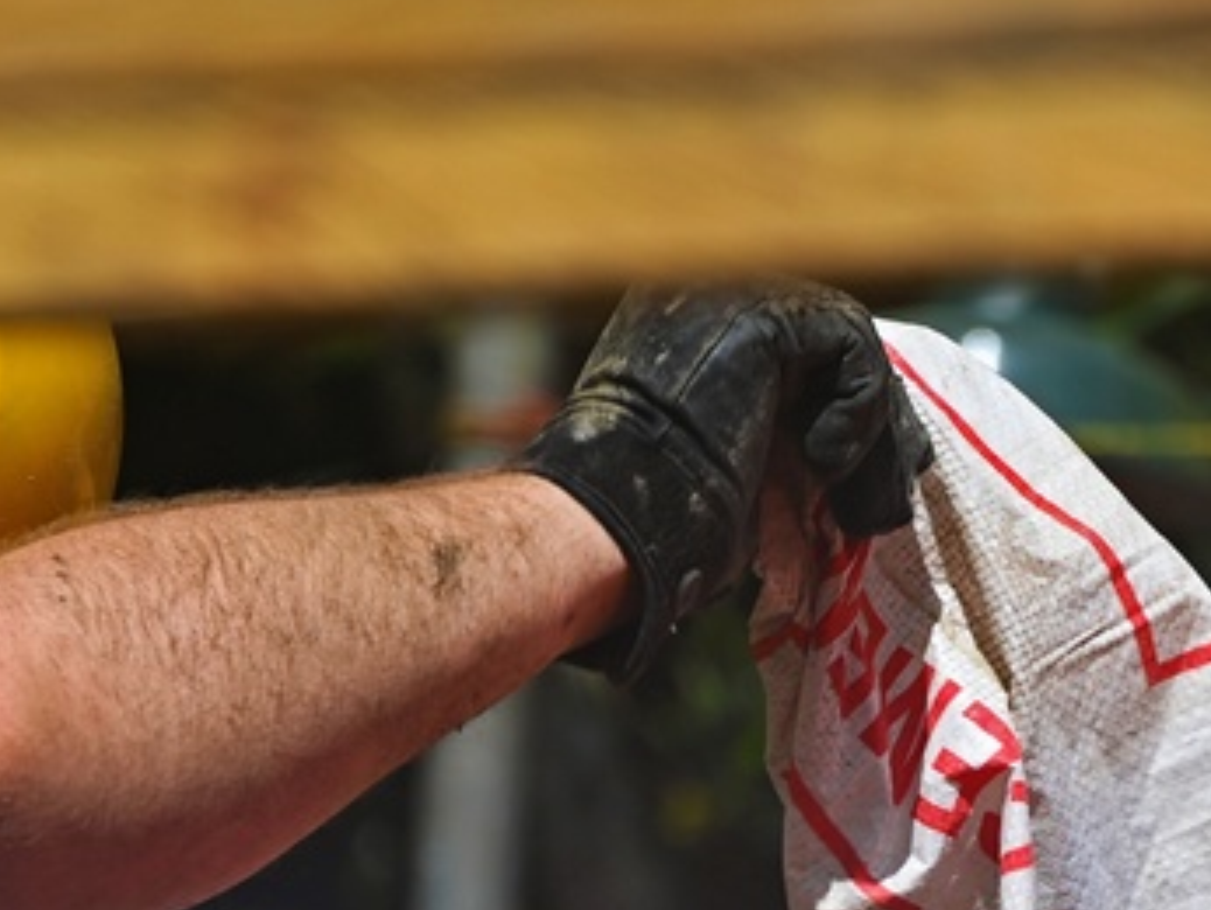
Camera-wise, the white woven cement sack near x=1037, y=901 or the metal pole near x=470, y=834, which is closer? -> The white woven cement sack is closer to the camera.
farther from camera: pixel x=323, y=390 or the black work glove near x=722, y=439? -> Pixel x=323, y=390 is the more distant one.
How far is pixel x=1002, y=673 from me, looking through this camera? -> I'd estimate 2.54 metres.
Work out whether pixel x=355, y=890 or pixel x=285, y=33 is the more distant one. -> I'd go with pixel x=355, y=890.
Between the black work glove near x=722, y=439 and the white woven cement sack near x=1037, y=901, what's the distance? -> Best guess: 0.24 metres.
